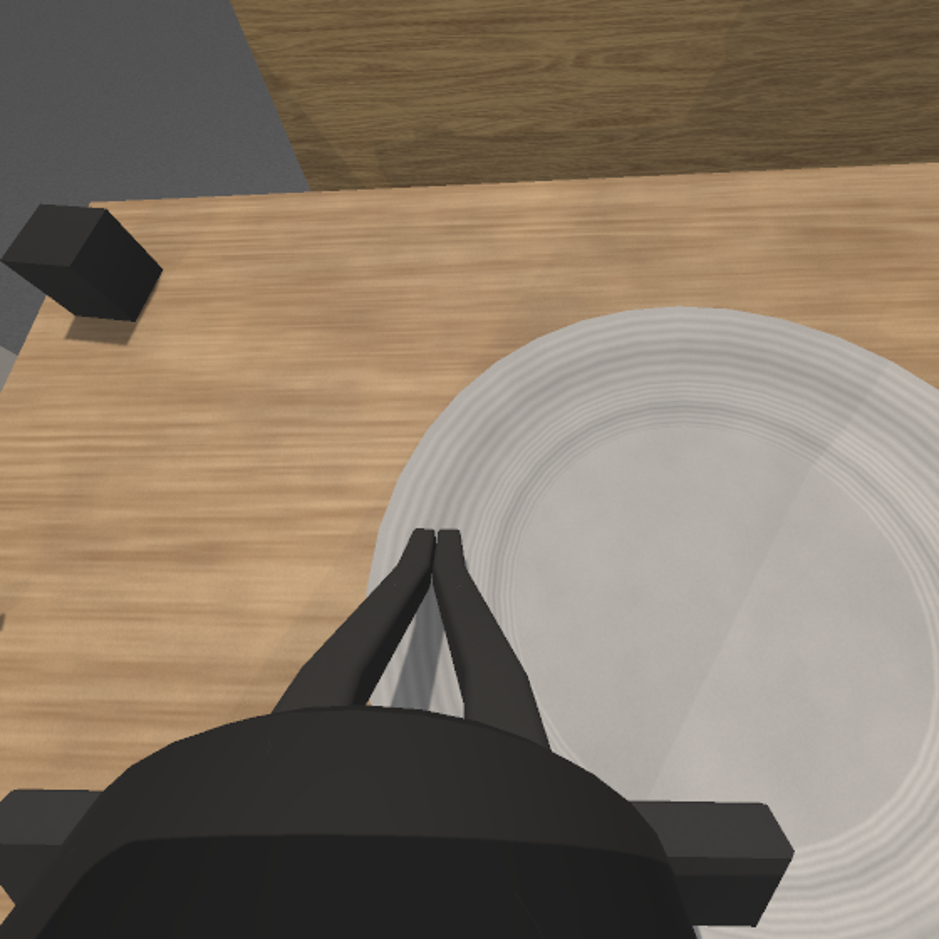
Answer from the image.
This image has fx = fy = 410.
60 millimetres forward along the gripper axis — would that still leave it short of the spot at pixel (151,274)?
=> Yes
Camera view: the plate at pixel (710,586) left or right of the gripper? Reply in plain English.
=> The side of the gripper that the plate at pixel (710,586) is on is the right.
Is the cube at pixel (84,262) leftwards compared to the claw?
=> Yes
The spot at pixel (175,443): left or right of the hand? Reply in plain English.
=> To center on the spot at pixel (175,443), the arm must translate left.
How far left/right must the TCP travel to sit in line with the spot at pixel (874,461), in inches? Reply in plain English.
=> The arm's lateral step to align the jaws with the spot at pixel (874,461) is 5.9 inches to the right.
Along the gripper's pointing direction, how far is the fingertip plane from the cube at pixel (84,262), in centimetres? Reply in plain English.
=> Along the gripper's pointing direction, the cube at pixel (84,262) lies ahead of the fingertips by 7.8 centimetres.
